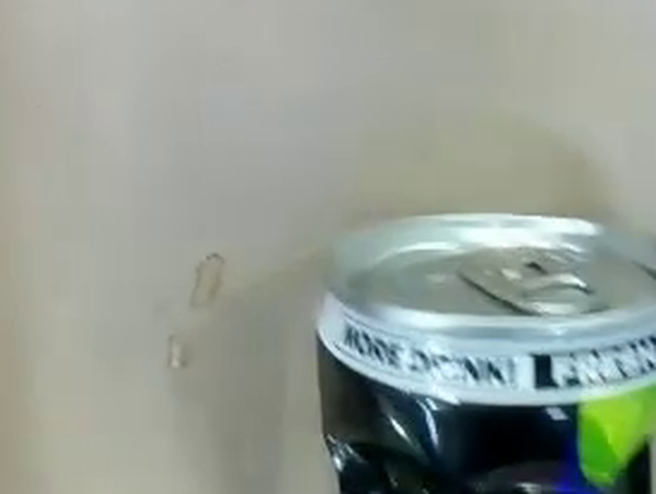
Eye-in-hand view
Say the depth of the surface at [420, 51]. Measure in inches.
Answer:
5.6
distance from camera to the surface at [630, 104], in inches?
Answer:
5.6
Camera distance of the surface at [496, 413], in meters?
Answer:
0.108
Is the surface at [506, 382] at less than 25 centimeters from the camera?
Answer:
yes
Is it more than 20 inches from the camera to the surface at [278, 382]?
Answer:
no
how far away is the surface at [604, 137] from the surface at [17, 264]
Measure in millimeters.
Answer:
108
